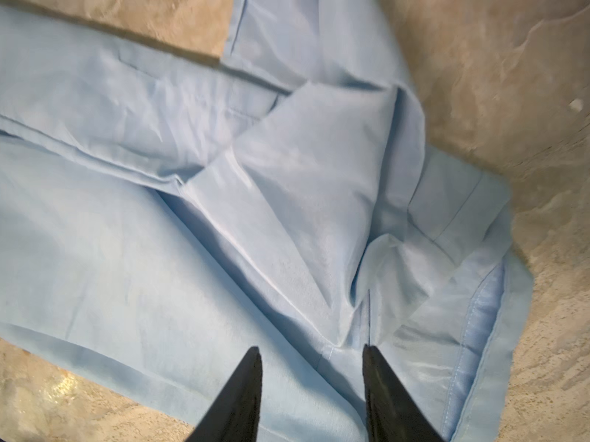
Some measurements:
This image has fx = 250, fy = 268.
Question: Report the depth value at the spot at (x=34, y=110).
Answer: That's 21.6cm.

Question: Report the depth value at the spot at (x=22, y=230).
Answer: That's 23.0cm.

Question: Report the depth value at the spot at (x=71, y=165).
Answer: That's 20.9cm.

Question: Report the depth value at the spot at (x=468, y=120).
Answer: That's 17.7cm.

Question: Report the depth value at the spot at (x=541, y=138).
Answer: That's 17.0cm.

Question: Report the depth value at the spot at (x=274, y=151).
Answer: That's 15.4cm.

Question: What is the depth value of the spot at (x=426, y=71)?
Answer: Estimated at 18.0cm.

